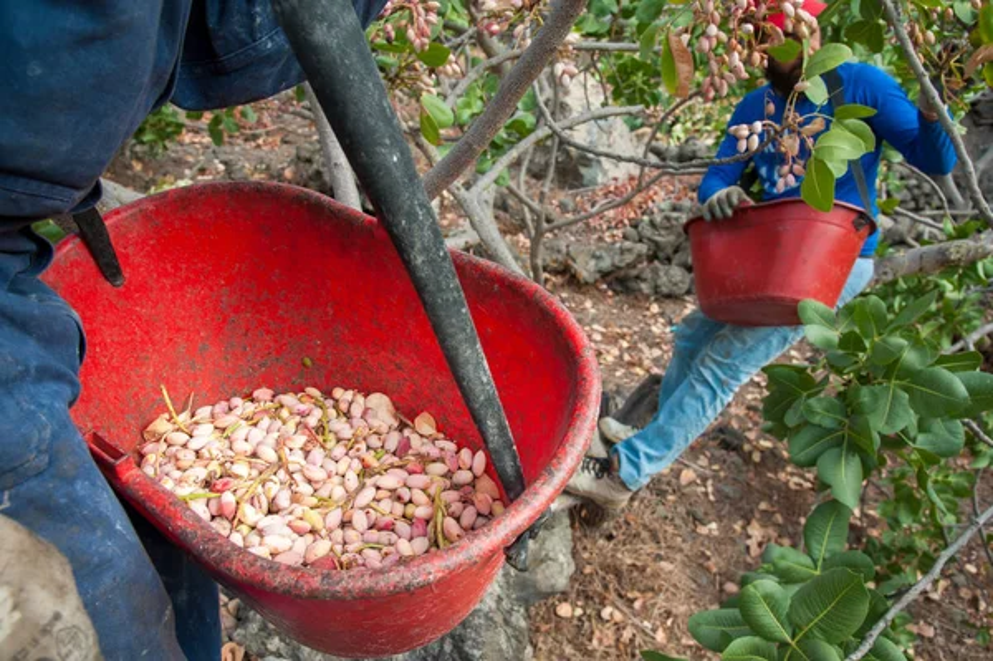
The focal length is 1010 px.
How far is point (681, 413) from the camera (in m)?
2.33
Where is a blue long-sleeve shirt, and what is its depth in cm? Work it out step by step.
Position in the image: (884, 126)
Edge pixels: (719, 153), (940, 126)
Size in pixels = sqrt((940 - 719)**2 + (153 - 126)**2) = 223 px
True size ~ 45.8 cm
Depth = focal length * true size / size in pixels = 1010 * 45.8 / 223 = 207.4 cm
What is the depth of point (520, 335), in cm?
152.5
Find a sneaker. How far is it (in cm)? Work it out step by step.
Position in the image: (599, 484)
Edge pixels: (576, 471), (628, 499)
Size in pixels = sqrt((628 - 576)**2 + (499 - 471)**2) = 59 px
True size ~ 13.6 cm
Depth = focal length * true size / size in pixels = 1010 * 13.6 / 59 = 232.8 cm
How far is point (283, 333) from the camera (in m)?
1.75
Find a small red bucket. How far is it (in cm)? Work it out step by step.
Position in the image: (775, 259)
Edge pixels: (695, 282), (871, 232)
Size in pixels = sqrt((871 - 695)**2 + (282 - 232)**2) = 183 px
True size ~ 35.5 cm
Depth = focal length * true size / size in pixels = 1010 * 35.5 / 183 = 195.9 cm
